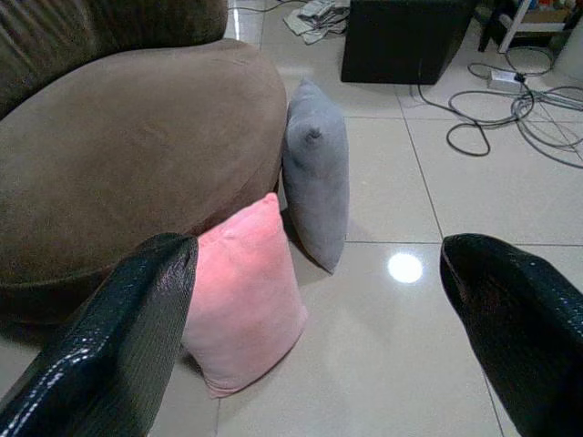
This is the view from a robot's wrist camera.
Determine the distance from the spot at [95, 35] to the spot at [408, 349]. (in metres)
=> 1.000 m.
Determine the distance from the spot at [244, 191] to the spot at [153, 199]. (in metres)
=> 0.160 m.
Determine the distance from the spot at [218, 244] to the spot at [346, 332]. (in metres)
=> 0.413 m.
